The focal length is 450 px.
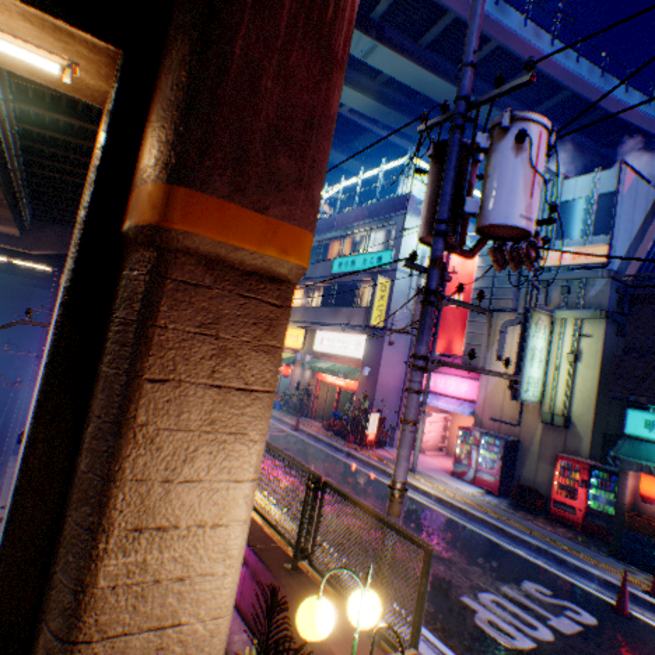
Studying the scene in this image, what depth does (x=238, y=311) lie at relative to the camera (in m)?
3.97

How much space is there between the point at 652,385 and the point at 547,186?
33.0 ft

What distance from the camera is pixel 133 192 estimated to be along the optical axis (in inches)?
159

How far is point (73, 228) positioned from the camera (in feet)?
101

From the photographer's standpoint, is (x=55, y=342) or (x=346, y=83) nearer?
(x=55, y=342)

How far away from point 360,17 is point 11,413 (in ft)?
154

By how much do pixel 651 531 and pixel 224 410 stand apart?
12556 millimetres

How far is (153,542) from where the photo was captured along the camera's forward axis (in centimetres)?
372

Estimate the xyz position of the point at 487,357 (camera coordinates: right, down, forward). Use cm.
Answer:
(689, 126, 1872)

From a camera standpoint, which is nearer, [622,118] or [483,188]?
[483,188]

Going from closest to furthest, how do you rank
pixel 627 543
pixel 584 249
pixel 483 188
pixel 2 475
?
pixel 483 188
pixel 627 543
pixel 584 249
pixel 2 475

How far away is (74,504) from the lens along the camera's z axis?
146 inches

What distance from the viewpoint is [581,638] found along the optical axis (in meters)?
7.92

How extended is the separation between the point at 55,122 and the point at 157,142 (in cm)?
1371

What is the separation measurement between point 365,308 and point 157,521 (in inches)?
812

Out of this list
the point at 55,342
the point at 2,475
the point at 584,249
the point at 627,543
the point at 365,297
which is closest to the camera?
the point at 55,342

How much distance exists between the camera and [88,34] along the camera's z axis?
399 cm

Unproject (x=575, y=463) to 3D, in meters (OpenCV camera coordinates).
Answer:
(7.99, 4.36, 13.92)

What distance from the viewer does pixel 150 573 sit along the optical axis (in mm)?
3720

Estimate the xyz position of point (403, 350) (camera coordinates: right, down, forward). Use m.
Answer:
(3.96, 1.15, 22.69)

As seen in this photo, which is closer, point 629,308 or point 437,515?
point 629,308

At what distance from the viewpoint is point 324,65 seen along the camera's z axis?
13.6 ft

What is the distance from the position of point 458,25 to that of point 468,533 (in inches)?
1099
